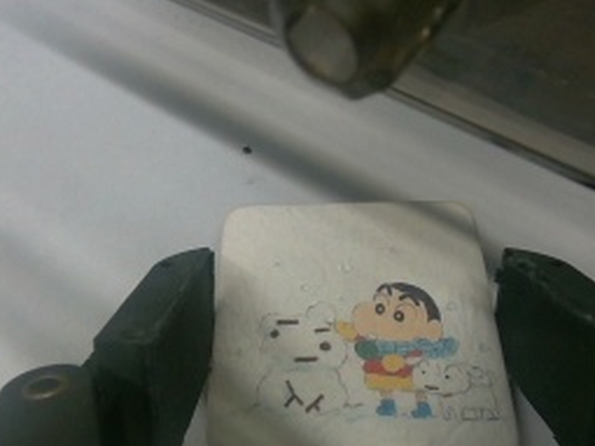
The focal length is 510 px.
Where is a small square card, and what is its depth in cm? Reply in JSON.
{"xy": [360, 386], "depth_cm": 8.3}
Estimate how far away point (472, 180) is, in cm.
12.7
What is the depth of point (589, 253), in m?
0.117
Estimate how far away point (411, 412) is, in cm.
8.1
